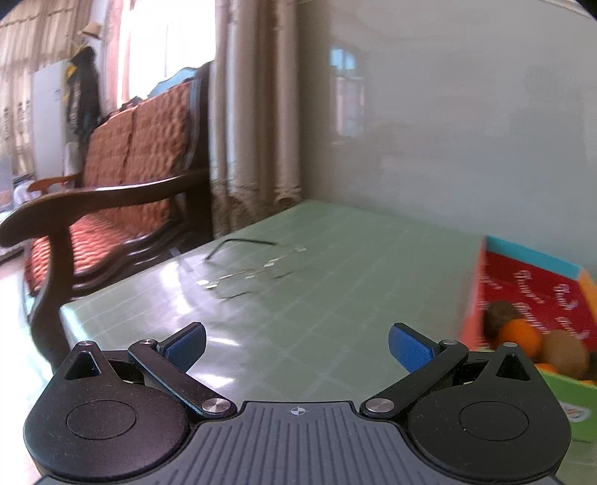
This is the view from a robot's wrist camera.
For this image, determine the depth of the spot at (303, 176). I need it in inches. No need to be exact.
26 inches

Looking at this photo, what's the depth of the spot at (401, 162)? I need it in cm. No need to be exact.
52 centimetres

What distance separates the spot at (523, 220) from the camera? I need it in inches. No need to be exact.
15 inches

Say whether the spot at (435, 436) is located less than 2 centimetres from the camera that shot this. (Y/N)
N

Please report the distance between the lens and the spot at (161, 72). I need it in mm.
1038 millimetres

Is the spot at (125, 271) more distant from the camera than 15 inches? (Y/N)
Y

